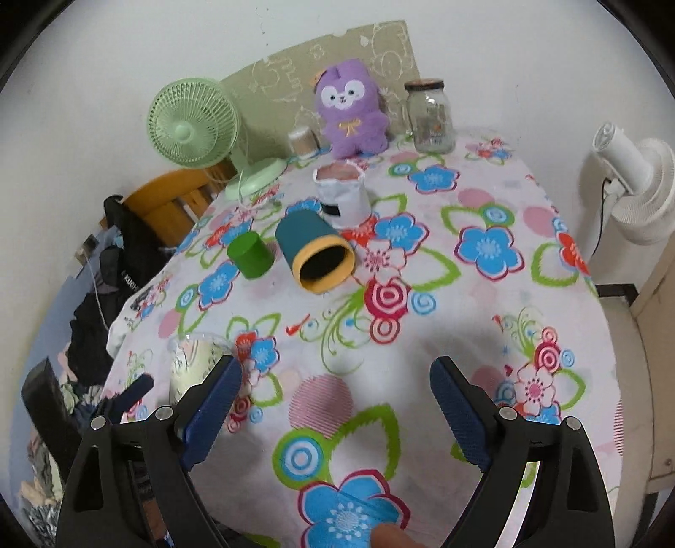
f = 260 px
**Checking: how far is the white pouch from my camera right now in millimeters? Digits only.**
311

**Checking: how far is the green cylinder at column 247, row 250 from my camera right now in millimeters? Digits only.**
308

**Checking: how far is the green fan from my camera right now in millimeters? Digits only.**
361

